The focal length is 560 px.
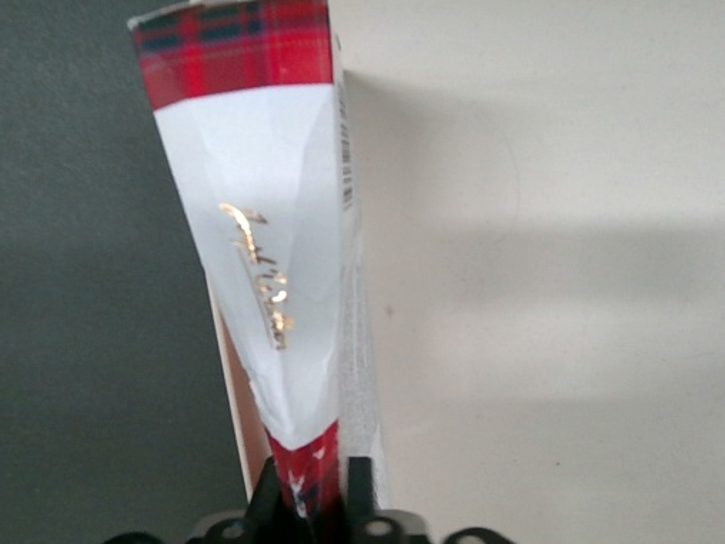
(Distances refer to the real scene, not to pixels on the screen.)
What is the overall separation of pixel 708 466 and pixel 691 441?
0.014 metres

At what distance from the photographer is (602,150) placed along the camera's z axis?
0.212 metres

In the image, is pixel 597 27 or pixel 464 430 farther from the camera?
pixel 464 430

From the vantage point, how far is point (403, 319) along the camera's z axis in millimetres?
225

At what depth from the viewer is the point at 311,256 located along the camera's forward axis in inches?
4.27

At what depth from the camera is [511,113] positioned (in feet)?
0.691

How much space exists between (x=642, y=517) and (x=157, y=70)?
0.256 m

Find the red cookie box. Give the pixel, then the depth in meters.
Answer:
(269, 254), 0.106 meters

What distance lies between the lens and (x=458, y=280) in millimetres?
222

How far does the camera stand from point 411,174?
215mm

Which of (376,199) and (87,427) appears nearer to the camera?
(376,199)

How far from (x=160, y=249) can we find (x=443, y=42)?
0.135 m

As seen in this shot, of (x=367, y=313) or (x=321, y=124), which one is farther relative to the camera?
(x=367, y=313)

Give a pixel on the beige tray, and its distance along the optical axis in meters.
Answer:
(578, 243), 0.218 meters

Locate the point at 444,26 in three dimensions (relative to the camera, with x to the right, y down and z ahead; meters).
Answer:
(0.030, -0.089, 0.206)

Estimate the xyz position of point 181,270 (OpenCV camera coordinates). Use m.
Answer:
(-0.074, 0.000, 0.226)

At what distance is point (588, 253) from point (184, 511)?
20.8 centimetres

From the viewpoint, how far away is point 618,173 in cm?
21.3

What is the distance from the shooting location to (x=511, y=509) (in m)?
0.239
